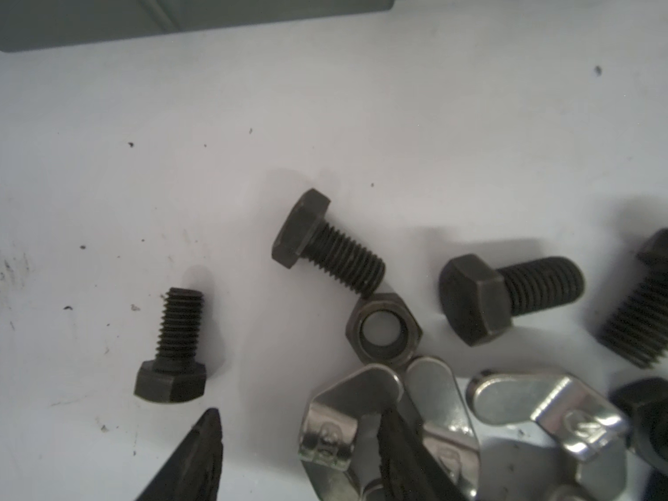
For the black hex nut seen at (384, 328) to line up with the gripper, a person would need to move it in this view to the left.
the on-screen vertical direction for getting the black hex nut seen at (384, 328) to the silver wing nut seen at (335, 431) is down
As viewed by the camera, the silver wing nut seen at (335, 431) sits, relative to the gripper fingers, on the right.
